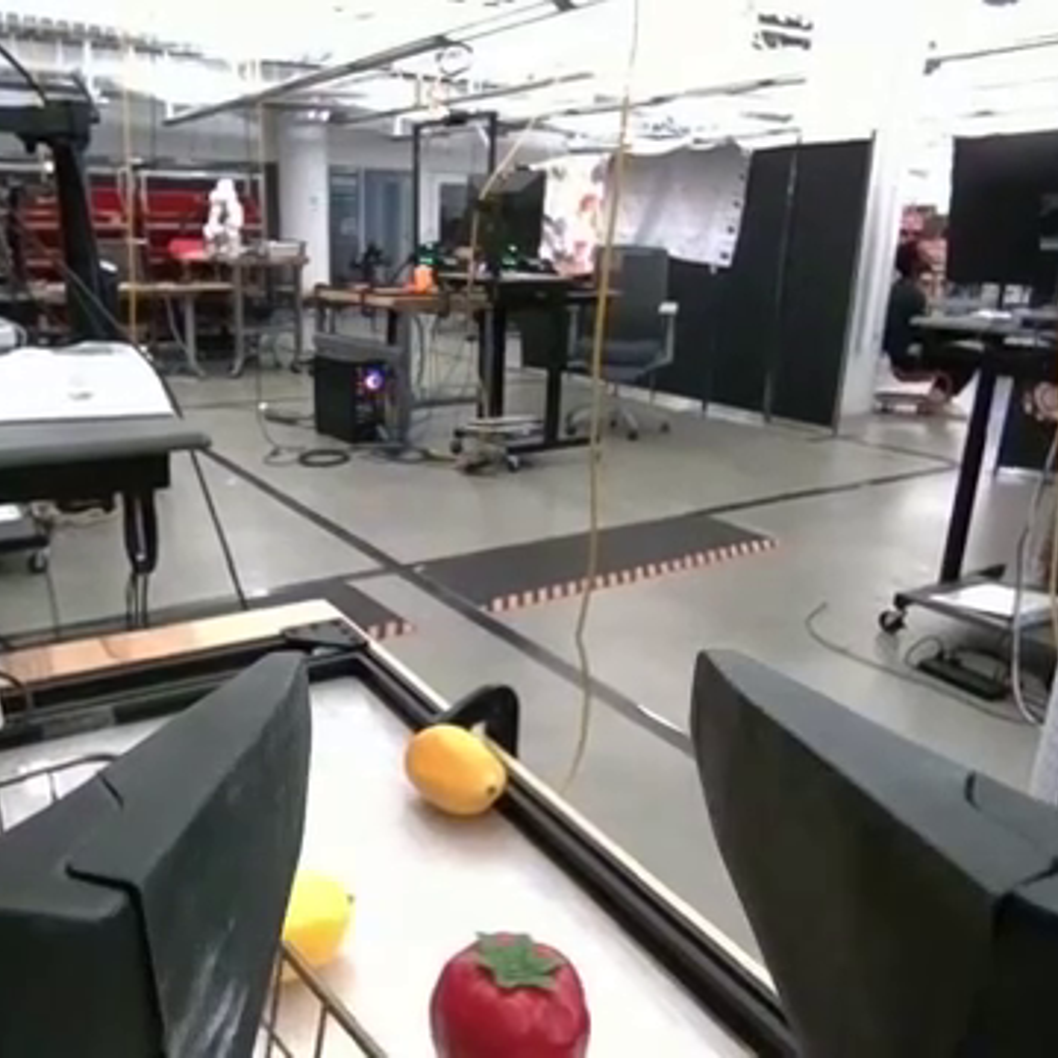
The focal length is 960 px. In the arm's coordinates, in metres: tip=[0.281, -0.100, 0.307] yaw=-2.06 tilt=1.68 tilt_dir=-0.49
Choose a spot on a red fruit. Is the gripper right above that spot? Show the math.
Red fruit: pixel (509, 994)
Spot straight below the gripper: below the picture
Gap right in the picture ~ 0.031 m
Gap up in the picture ~ 0.241 m
Picture right, in the arm's axes = (cos(yaw), sin(yaw)) = (cos(-2.06), sin(-2.06)) = (-0.470, -0.883)
Picture up, in the arm's axes = (-sin(yaw), cos(yaw)) = (0.883, -0.470)
Move = gap right * picture right + gap up * picture up = 0.031 * (-0.470, -0.883) + 0.241 * (0.883, -0.470) = (0.198, -0.141) m
New position = tip + move = (0.281, -0.100) + (0.198, -0.141) = (0.479, -0.241) m
Distance to move = sqrt(0.198**2 + (-0.141)**2) = 0.243 m
Lined up (within 0.02 m)? 0.243 >= 0.02, so no
